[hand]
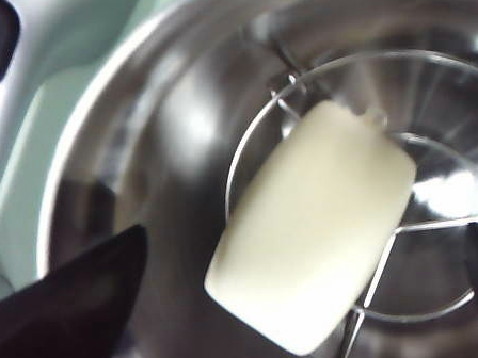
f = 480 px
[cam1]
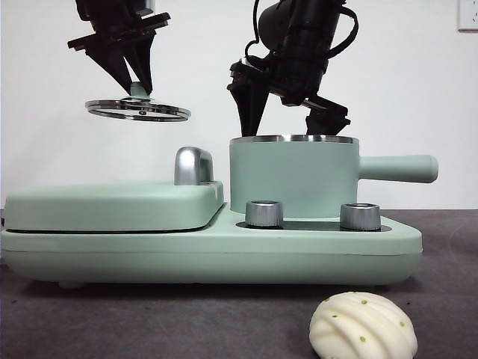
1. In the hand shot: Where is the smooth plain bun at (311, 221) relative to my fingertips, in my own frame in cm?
Right by 0.1 cm / up by 1.0 cm / back by 0.8 cm
